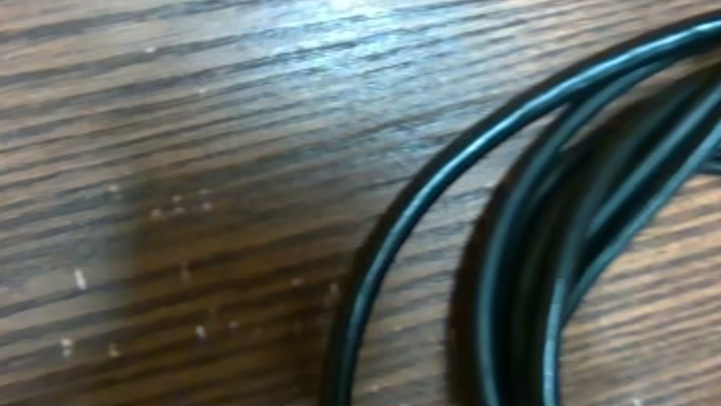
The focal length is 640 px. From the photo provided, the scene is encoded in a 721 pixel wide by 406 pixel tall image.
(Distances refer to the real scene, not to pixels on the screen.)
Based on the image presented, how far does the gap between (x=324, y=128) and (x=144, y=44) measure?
2.9cm

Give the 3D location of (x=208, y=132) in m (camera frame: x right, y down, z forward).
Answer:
(-0.023, -0.011, 0.100)

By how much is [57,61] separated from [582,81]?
8.1cm

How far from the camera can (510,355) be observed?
3.78 inches

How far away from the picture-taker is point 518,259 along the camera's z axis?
3.90 inches

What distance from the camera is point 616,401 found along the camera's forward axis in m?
0.11

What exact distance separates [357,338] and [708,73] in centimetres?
6.9

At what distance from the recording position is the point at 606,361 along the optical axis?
0.11 metres

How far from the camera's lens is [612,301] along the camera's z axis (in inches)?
4.34

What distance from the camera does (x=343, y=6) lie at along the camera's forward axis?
10.2 cm

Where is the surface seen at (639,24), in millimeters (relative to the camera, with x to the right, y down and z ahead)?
(47, -30, 108)

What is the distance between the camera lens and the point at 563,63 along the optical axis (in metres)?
0.11

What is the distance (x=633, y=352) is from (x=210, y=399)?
75 millimetres

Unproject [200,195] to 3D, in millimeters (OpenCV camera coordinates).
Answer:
(-25, -1, 100)

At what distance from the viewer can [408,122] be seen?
104mm

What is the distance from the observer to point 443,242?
0.11 metres

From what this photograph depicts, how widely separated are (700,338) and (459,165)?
0.06m

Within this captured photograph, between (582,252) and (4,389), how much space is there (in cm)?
9.2
